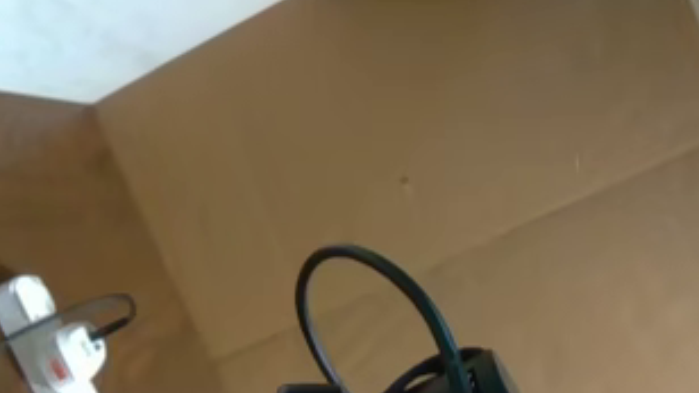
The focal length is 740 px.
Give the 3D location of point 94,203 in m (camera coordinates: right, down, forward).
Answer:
(-0.324, 0.009, 0.913)

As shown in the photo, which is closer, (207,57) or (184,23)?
(184,23)

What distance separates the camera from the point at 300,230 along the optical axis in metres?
1.020

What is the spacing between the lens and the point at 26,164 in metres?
0.792

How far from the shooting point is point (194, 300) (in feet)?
3.438

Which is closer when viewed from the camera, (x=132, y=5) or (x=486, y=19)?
(x=132, y=5)

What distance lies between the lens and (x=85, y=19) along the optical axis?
0.723 meters

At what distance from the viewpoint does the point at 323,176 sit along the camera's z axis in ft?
3.315

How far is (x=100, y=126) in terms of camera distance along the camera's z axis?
1.044 metres

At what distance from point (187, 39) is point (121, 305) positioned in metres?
0.355

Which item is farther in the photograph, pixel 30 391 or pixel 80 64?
pixel 80 64

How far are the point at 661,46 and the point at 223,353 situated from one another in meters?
0.706

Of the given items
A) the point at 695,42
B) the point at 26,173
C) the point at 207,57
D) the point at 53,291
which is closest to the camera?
the point at 53,291

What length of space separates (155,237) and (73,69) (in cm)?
28.2

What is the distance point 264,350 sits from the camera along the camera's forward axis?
3.409ft

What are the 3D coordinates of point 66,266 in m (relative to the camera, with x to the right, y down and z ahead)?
(-0.308, 0.076, 0.780)

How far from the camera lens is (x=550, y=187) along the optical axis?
97.0 cm

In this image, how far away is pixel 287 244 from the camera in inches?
40.32

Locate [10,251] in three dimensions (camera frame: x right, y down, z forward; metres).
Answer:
(-0.327, 0.052, 0.688)

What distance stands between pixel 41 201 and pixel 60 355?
0.248 meters

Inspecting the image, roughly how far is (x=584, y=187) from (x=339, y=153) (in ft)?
1.051

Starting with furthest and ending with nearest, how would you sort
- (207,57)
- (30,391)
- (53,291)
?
1. (207,57)
2. (53,291)
3. (30,391)

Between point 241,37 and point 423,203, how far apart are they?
333 mm
